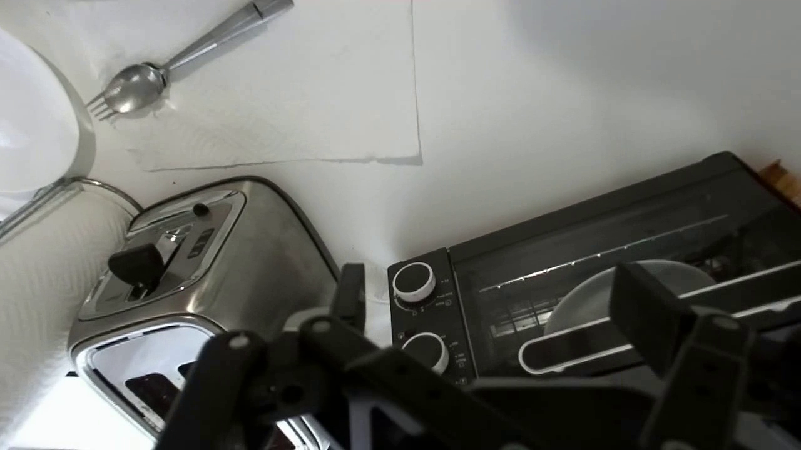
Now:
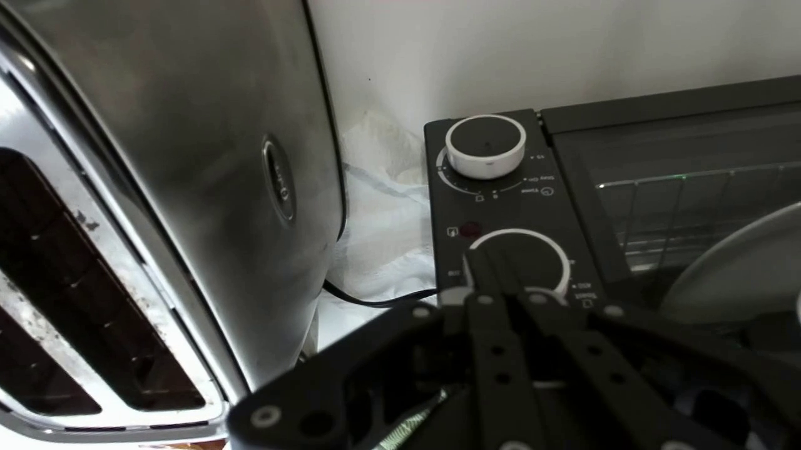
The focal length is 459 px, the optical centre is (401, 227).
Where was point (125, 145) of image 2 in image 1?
hidden
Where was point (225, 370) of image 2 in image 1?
[302, 428]
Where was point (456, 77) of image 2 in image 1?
[400, 236]
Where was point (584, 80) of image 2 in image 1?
[474, 221]
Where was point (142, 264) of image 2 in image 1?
hidden
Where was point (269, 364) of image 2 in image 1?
hidden
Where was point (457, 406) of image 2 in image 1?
on the gripper
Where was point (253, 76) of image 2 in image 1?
[289, 289]
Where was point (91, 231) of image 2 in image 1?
hidden
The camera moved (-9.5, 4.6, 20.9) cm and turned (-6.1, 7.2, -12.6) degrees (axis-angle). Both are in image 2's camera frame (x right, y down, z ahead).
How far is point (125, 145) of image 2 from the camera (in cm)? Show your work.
Match in image 1: hidden, so can't triangulate
Depth ≈ 12.8 cm
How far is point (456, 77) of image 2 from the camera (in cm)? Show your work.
Match in image 1: (400, 236)
Lens distortion: small
Without the rotation = (400, 236) rotated by (6.1, -7.2, 12.6) degrees = (346, 180)
Parallax in x = 346 - 456 = -110 px
Pixels from centre = 346 - 401 = -55 px
Depth = (focal length * move right - pixels from centre * move ahead) / parallax = (459 * (-9.5) - (-55) * 20.9) / (-110) = (-4360.5 - (-1149.5)) / (-110) = -3211 / (-110) = 29.2 cm
